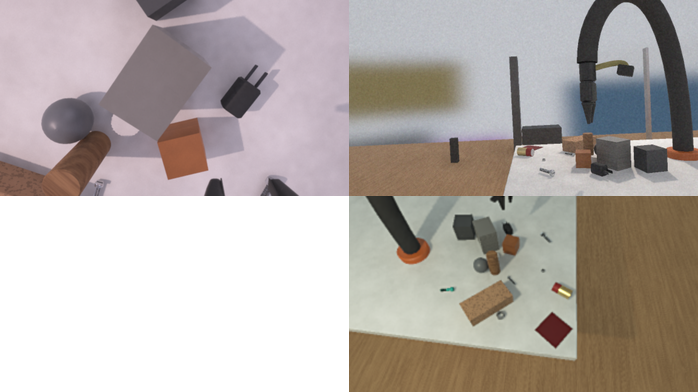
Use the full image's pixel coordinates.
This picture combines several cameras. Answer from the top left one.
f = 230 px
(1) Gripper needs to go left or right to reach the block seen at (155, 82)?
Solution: From what I can see, left.
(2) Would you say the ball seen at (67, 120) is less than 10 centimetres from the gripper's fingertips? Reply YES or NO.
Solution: NO
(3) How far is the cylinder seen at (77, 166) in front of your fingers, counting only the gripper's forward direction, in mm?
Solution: Estimated 51 millimetres.
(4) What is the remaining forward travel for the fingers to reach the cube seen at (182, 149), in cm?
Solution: That'd be 7.8 centimetres.
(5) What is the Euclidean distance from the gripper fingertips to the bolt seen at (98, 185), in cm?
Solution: Around 18.4 centimetres to the bolt seen at (98, 185).
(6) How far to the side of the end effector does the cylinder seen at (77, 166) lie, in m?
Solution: About 0.121 metres left.
